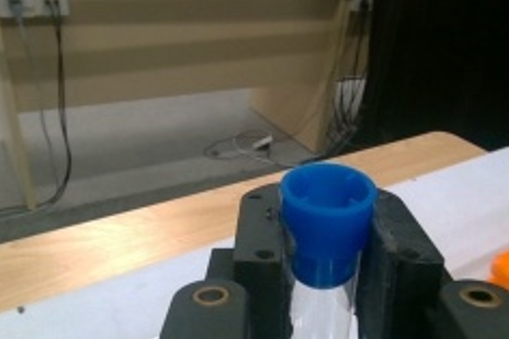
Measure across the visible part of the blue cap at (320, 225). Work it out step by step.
Physical span ≈ 1.7 cm
Opposite edges: (283, 225), (369, 225)
Span in the image = 369 - 283 = 86 px
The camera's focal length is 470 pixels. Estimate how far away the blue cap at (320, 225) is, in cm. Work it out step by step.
Distance = focal length * physical span / span in the image = 470 * 1.7 / 86 = 9.3 cm
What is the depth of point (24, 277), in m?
0.361
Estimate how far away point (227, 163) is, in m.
1.916
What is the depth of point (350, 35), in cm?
179.3
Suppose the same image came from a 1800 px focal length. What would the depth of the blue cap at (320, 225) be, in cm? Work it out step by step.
Distance = focal length * physical span / span in the image = 1800 * 1.7 / 86 = 35.6 cm
